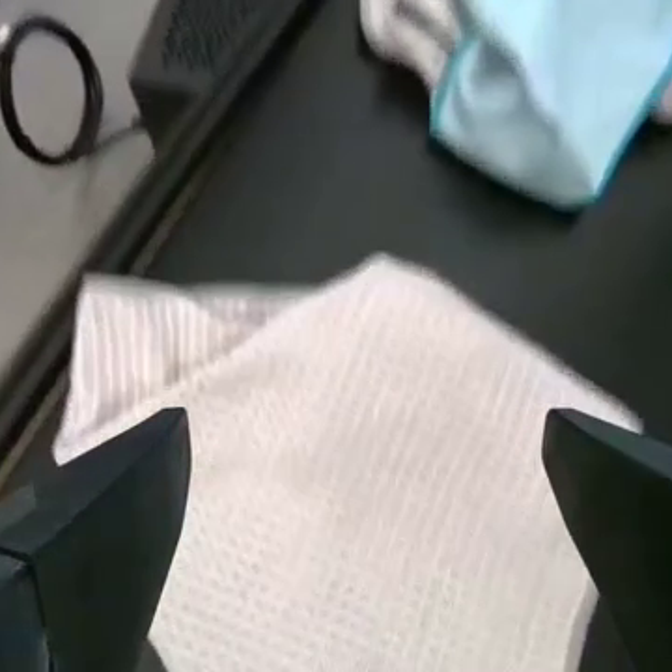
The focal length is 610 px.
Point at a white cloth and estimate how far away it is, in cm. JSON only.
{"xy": [378, 557], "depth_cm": 27.7}
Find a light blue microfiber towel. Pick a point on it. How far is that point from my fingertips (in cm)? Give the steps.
Where the fingertips would meet: pixel (371, 448), depth ≈ 11.0 cm
Light blue microfiber towel: pixel (560, 66), depth ≈ 31.7 cm
Forward = object depth - fingertip depth = 31.7 - 11.0 = 20.7 cm
Right of the fingertips ≈ 12.0 cm
Down from the fingertips ≈ -16.5 cm
Distance = sqrt(forward^2 + right^2 + down^2) = sqrt(20.7^2 + 12.0^2 + (-16.5)^2) = 29.1 cm
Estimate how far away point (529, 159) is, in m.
0.326
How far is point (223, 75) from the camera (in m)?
0.355
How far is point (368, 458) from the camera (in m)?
0.293
